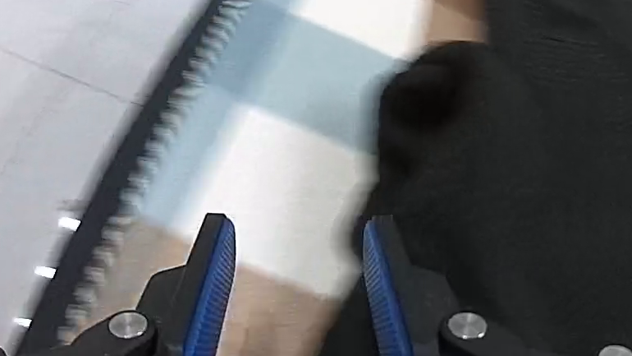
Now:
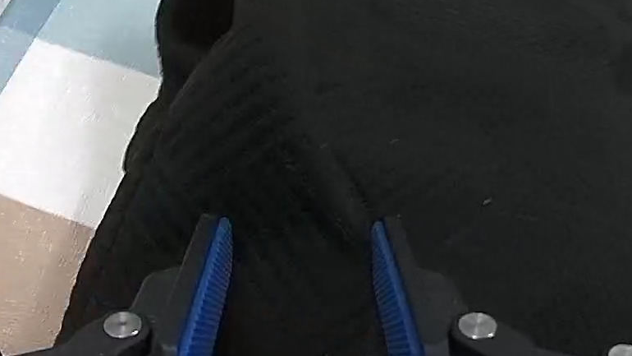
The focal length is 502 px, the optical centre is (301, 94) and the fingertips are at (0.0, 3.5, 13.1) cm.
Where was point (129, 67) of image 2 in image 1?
[336, 139]
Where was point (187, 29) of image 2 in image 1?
[403, 114]
